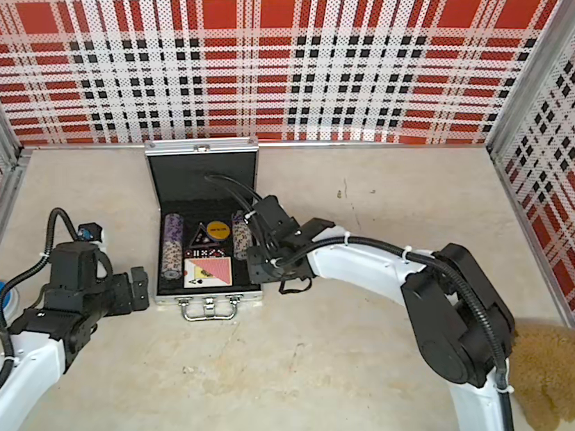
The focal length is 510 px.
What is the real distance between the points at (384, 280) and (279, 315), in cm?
41.0
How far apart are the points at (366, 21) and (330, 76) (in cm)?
15.1
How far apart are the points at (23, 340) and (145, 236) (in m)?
0.489
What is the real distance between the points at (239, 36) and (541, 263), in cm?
79.6
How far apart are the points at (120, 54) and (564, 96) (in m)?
0.912
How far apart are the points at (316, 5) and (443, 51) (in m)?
0.300
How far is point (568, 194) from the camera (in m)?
1.015
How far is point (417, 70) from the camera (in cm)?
112.4
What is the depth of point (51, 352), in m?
0.572
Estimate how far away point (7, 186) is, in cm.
121.1
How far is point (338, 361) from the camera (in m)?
0.901
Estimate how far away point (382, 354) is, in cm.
90.9
